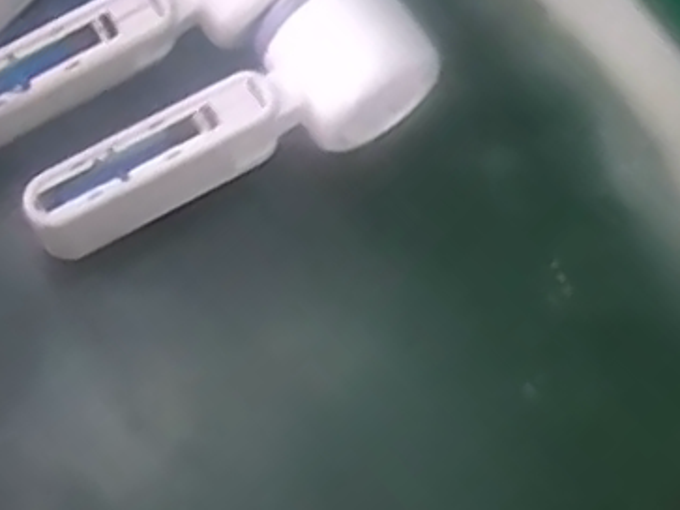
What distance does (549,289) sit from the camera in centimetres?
43.9

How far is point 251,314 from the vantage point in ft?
1.347

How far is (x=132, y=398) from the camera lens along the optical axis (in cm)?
39.5

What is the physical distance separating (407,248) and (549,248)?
0.059 meters

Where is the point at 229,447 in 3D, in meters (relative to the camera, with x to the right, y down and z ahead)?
(-0.041, 0.072, 0.397)

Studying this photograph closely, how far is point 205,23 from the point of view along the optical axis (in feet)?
1.438

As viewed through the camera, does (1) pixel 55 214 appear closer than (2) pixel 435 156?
Yes

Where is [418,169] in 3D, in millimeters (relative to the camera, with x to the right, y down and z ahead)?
(31, -33, 434)

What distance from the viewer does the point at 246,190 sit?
42.8 centimetres

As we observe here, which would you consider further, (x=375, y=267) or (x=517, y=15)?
(x=517, y=15)

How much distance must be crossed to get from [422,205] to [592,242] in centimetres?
7.2

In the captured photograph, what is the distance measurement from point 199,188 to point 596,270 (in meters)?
0.162

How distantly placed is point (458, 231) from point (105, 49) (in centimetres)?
15.4

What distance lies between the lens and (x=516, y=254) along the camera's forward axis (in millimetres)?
437

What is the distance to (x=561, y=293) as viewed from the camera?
17.31 inches

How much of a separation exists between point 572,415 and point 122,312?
0.181 metres

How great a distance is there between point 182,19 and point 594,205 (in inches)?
7.15

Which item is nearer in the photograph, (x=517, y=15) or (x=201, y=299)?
(x=201, y=299)

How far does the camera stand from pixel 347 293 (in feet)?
1.375

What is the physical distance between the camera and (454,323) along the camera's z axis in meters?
0.427

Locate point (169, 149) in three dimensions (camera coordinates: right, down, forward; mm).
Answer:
(-63, -39, 398)
